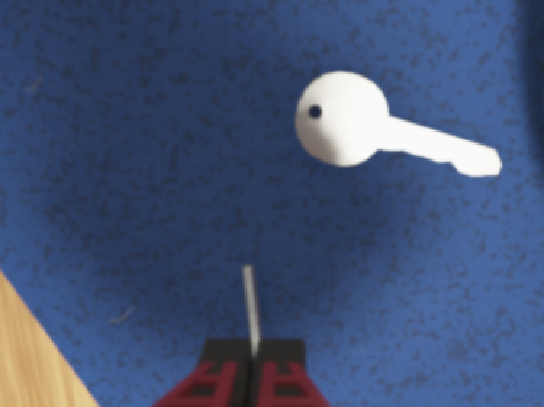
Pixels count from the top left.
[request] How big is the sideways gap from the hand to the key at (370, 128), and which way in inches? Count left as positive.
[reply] -1.1
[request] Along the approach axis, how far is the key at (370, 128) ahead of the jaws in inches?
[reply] 1.7
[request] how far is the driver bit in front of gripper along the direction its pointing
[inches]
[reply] 1.7
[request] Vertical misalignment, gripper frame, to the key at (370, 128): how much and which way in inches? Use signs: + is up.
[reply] +1.9
